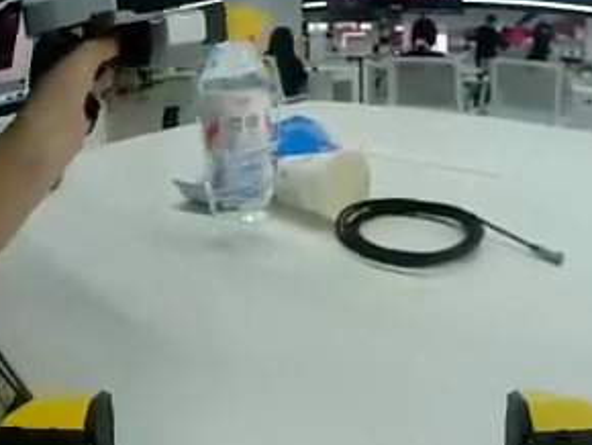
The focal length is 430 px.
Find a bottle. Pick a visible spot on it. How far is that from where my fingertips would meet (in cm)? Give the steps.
Where the fingertips would meet: at (332, 381), depth ≈ 12.8 cm
Bottle: at (235, 117), depth ≈ 33.6 cm
Ahead = object depth − fingertip depth = 33.6 − 12.8 = 20.8 cm
Right of the fingertips ≈ -6.0 cm
Down from the fingertips ≈ -12.5 cm
Distance = √(ahead² + right² + down²) = √(20.8² + (-6.0)² + (-12.5)²) = 25.0 cm
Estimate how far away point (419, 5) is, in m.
3.198
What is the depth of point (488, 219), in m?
0.422
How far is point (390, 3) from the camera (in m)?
3.268
